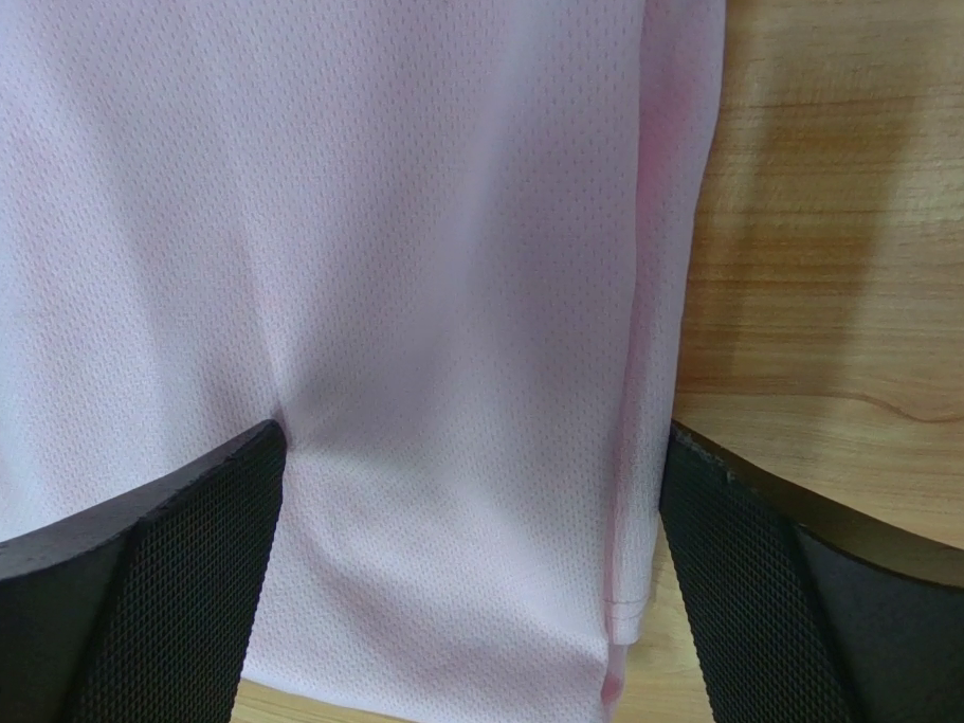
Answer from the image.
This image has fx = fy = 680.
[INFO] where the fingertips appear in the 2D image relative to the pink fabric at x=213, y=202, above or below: Below.
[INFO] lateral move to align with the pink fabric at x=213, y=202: 5.2 centimeters to the left.
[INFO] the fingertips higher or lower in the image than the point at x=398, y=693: Higher.
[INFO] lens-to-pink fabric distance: 13.7 centimeters.
